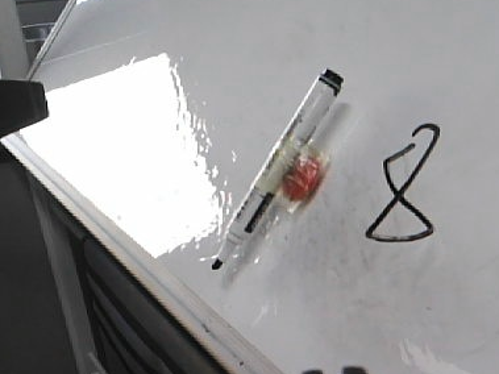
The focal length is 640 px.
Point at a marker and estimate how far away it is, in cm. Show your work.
Location: (298, 132)
Edge pixels: (216, 269), (334, 72)
Size in the image = √((334 − 216)² + (269 − 72)²) = 230 px
True size ≈ 14.8 cm
Depth = focal length × true size ÷ size in the image = 640 × 14.8 ÷ 230 = 41.2 cm
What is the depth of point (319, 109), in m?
0.380
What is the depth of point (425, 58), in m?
0.363
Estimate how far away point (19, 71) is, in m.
0.923
